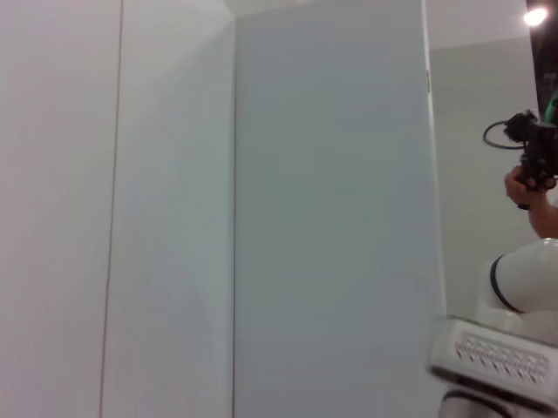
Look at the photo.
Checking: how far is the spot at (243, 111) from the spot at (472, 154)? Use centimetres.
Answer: 115.6
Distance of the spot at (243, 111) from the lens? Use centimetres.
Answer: 109.7
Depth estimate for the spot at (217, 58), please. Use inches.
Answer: 41.4
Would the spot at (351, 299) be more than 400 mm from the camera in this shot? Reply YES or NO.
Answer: YES
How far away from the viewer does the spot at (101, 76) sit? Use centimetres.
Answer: 69.6
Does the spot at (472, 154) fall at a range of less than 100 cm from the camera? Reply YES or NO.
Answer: NO
